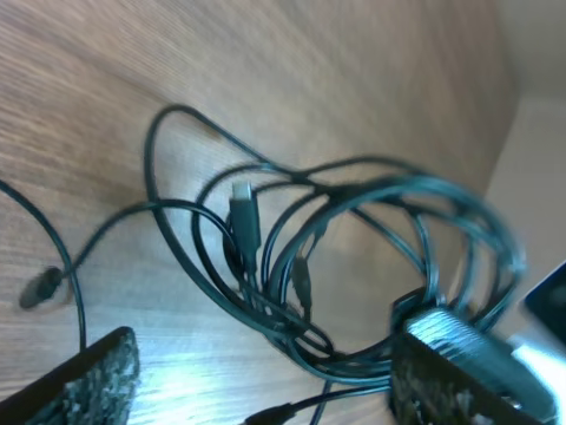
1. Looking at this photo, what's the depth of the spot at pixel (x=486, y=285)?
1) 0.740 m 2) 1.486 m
1
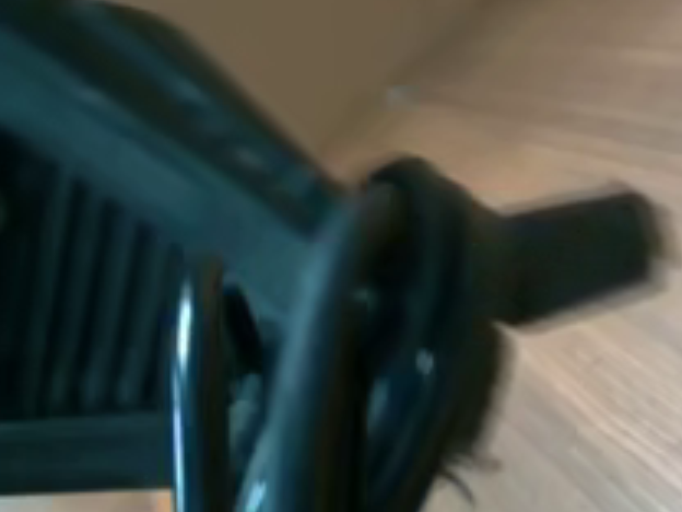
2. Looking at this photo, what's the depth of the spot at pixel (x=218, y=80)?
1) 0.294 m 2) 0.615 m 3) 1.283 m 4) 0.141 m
4
